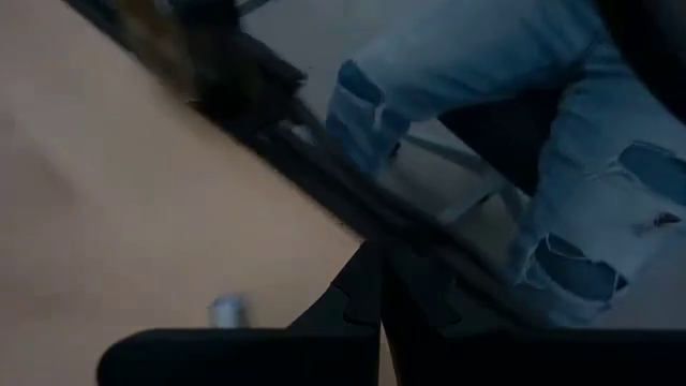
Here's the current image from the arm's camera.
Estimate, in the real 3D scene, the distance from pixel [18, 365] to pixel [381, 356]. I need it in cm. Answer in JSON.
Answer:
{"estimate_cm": 10.7}
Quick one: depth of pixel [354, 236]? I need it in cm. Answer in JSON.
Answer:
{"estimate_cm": 12.8}
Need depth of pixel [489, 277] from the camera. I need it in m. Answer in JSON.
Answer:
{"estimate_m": 0.120}
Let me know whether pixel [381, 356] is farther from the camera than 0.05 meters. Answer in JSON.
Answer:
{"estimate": true}
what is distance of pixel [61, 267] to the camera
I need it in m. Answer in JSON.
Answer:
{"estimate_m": 0.116}
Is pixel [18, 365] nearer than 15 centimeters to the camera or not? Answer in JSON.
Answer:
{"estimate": true}
